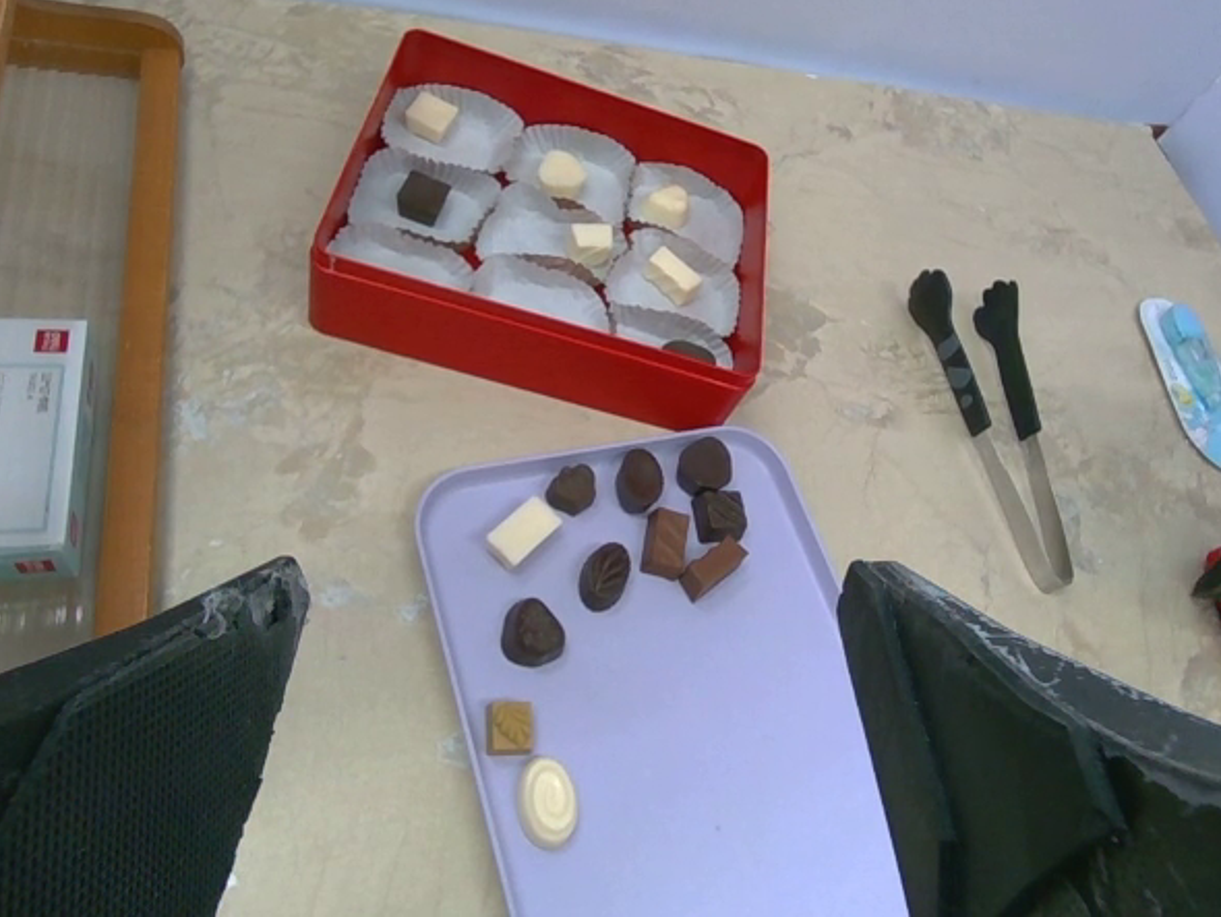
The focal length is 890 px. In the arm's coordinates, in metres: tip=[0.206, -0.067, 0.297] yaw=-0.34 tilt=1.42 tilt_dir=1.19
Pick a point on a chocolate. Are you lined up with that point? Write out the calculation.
Chocolate: pixel (530, 626)
Going straight down, the gripper lands at: (421, 844)
Offset right in the image ≈ 0.037 m
Offset up in the image ≈ 0.095 m
Image right, in the arm's axes = (cos(yaw), sin(yaw)) = (cos(-0.34), sin(-0.34)) = (0.943, -0.333)
Image up, in the arm's axes = (-sin(yaw), cos(yaw)) = (0.333, 0.943)
Move = offset right * image right + offset up * image up = 0.037 * (0.943, -0.333) + 0.095 * (0.333, 0.943) = (0.067, 0.077) m
Target = tip + move = (0.206, -0.067) + (0.067, 0.077) = (0.273, 0.010) m
Length of the move = sqrt(0.067^2 + 0.077^2) = 0.102 m
Lined up (within 0.02 m)? 0.102 >= 0.02, so no
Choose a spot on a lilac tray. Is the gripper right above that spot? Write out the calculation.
Lilac tray: pixel (694, 704)
Going straight down, the gripper lands at: (421, 844)
Offset right in the image ≈ 0.126 m
Offset up in the image ≈ 0.070 m
Image right, in the arm's axes = (cos(yaw), sin(yaw)) = (cos(-0.34), sin(-0.34)) = (0.943, -0.333)
Image up, in the arm's axes = (-sin(yaw), cos(yaw)) = (0.333, 0.943)
Move = offset right * image right + offset up * image up = 0.126 * (0.943, -0.333) + 0.070 * (0.333, 0.943) = (0.142, 0.024) m
Target = tip + move = (0.206, -0.067) + (0.142, 0.024) = (0.348, -0.043) m
Length of the move = sqrt(0.142^2 + 0.024^2) = 0.144 m
Lined up (within 0.02 m)? 0.144 >= 0.02, so no
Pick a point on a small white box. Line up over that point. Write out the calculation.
Small white box: pixel (7, 491)
Going straight down, the gripper lands at: (421, 844)
Offset right in the image ≈ -0.183 m
Offset up in the image ≈ 0.110 m
Image right, in the arm's axes = (cos(yaw), sin(yaw)) = (cos(-0.34), sin(-0.34)) = (0.943, -0.333)
Image up, in the arm's axes = (-sin(yaw), cos(yaw)) = (0.333, 0.943)
Move = offset right * image right + offset up * image up = -0.183 * (0.943, -0.333) + 0.110 * (0.333, 0.943) = (-0.136, 0.165) m
Target = tip + move = (0.206, -0.067) + (-0.136, 0.165) = (0.070, 0.098) m
Length of the move = sqrt((-0.136)^2 + 0.165^2) = 0.214 m
Lined up before the move (within 0.02 m)? 0.214 >= 0.02, so no
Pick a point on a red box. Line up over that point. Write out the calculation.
Red box: pixel (427, 321)
Going straight down, the gripper lands at: (421, 844)
Offset right in the image ≈ -0.034 m
Offset up in the image ≈ 0.246 m
Image right, in the arm's axes = (cos(yaw), sin(yaw)) = (cos(-0.34), sin(-0.34)) = (0.943, -0.333)
Image up, in the arm's axes = (-sin(yaw), cos(yaw)) = (0.333, 0.943)
Move = offset right * image right + offset up * image up = -0.034 * (0.943, -0.333) + 0.246 * (0.333, 0.943) = (0.050, 0.243) m
Target = tip + move = (0.206, -0.067) + (0.050, 0.243) = (0.256, 0.176) m
Length of the move = sqrt(0.050^2 + 0.243^2) = 0.248 m
Lined up before the move (within 0.02 m)? 0.248 >= 0.02, so no
